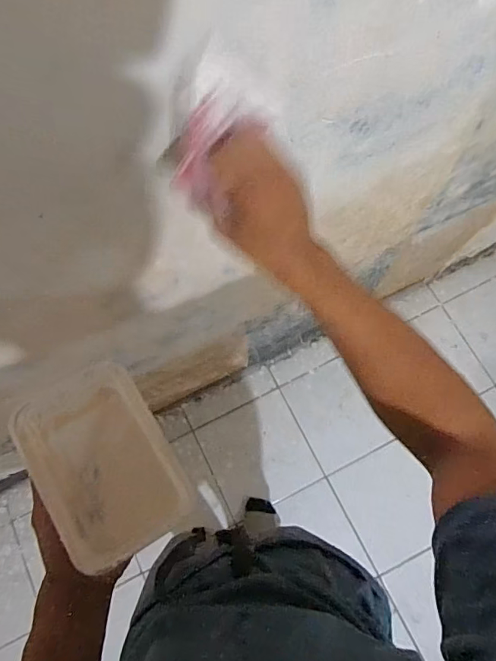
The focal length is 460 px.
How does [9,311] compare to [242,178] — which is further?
[9,311]

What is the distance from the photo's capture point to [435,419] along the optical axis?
1.280 ft

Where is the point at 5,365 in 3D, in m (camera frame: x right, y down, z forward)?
(-0.340, 0.049, 0.644)

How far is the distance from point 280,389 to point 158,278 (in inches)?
33.57

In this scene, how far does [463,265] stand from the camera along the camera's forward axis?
1498 millimetres

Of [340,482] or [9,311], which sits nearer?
[9,311]

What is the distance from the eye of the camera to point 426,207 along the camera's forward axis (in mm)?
896

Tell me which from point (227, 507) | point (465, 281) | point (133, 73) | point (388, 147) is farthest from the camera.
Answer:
point (465, 281)

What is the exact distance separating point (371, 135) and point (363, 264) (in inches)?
18.47

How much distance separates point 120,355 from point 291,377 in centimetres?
72.2

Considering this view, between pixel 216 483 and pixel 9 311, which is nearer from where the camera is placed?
pixel 9 311

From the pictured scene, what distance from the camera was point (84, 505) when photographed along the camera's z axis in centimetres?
43.3

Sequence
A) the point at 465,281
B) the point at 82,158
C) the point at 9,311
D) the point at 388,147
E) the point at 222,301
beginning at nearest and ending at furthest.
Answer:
1. the point at 82,158
2. the point at 9,311
3. the point at 388,147
4. the point at 222,301
5. the point at 465,281

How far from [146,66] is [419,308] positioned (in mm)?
1324

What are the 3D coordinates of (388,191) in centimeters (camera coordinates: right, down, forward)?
(22.2, -22.1, 74.3)

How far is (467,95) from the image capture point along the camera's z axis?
59.5cm

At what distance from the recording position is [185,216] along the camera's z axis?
1.709ft

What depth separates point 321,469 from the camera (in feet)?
4.429

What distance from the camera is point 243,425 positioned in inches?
54.44

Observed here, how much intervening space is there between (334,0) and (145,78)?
0.534 feet

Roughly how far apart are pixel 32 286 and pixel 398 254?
0.823m

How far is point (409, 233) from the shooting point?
0.975 m

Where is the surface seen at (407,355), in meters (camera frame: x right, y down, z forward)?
(0.139, 0.022, 0.409)
